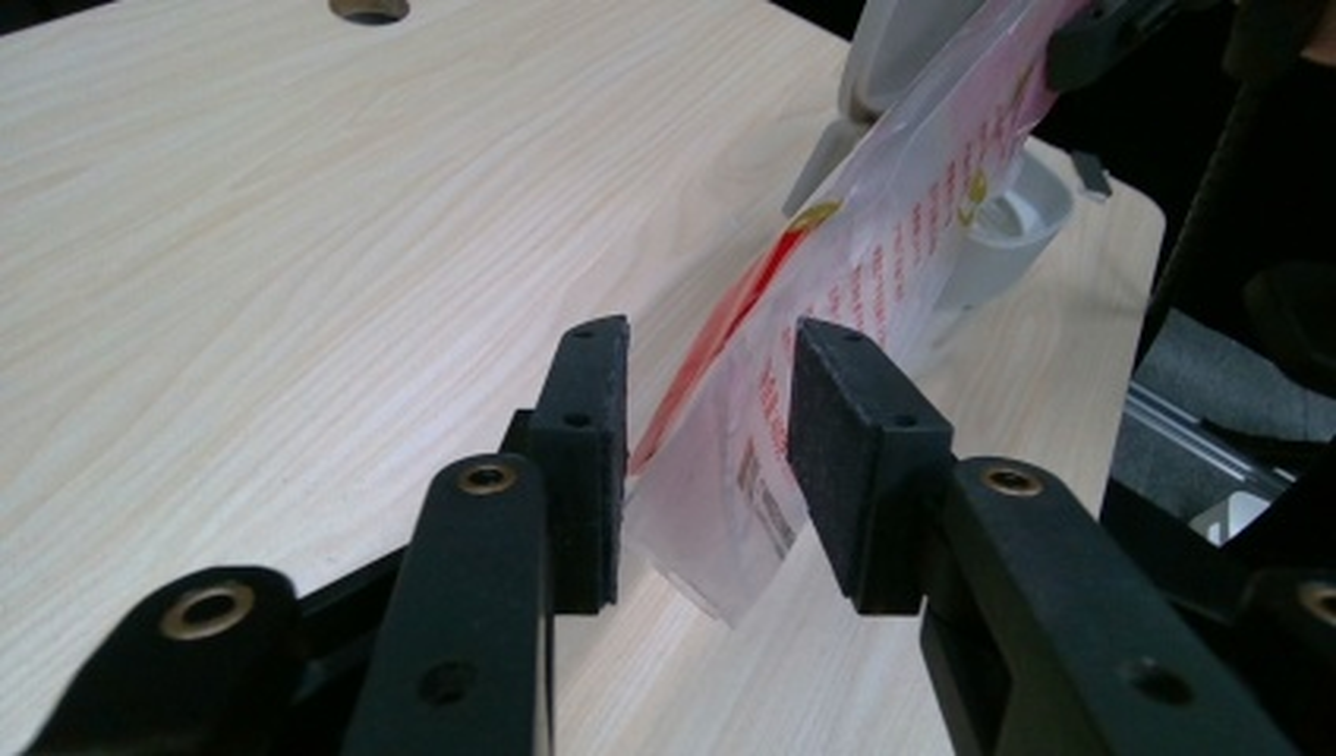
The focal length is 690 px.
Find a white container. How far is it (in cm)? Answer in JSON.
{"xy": [1022, 215], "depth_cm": 29.4}
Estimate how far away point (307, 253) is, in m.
0.32
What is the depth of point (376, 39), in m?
0.42
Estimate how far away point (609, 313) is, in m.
0.33
